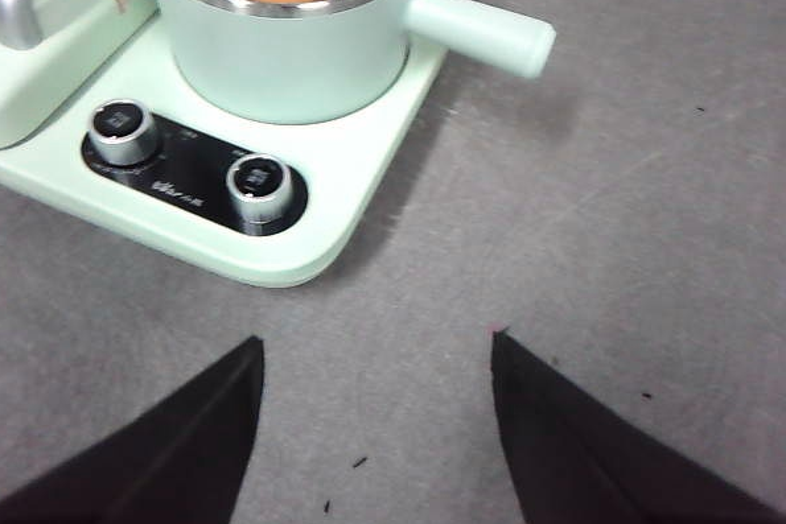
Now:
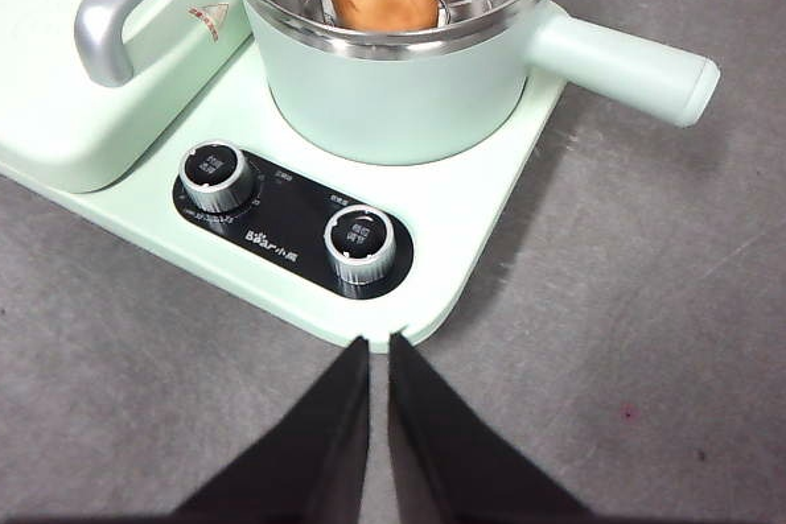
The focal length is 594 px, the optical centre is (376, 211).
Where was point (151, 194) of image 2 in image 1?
[59, 151]
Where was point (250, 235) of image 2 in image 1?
[156, 185]
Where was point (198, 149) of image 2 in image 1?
[106, 107]
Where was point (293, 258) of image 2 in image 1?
[199, 203]
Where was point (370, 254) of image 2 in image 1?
[269, 192]
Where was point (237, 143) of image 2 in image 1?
[143, 102]
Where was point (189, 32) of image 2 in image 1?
[97, 3]
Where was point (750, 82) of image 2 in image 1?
[597, 66]
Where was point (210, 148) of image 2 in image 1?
[118, 106]
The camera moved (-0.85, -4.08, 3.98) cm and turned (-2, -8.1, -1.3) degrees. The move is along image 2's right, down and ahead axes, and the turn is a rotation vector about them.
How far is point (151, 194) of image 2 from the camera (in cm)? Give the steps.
Same point in image 1: (59, 151)
Lens distortion: small
Corrected for the turn = (59, 151) rotated by (2, 8.1, 1.3) degrees = (160, 128)
Parallax in y = 128 - 194 = -66 px
Pixels from centre = 128 - 211 = -83 px
Depth = (focal length * move down - pixels from centre * move ahead) / parallax = (594 * (-4.08) - (-83) * 3.98) / (-66) = (-2423.52 - (-330.34)) / (-66) = -2093.18 / (-66) = 31.7 cm
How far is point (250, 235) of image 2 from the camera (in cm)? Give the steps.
Same point in image 1: (156, 185)
Lens distortion: small
Corrected for the turn = (156, 185) rotated by (2, 8.1, 1.3) degrees = (248, 162)
Parallax in y = 162 - 235 = -73 px
Pixels from centre = 162 - 211 = -49 px
Depth = (focal length * move down - pixels from centre * move ahead) / parallax = (594 * (-4.08) - (-49) * 3.98) / (-73) = (-2423.52 - (-195.02)) / (-73) = -2228.5 / (-73) = 30.5 cm
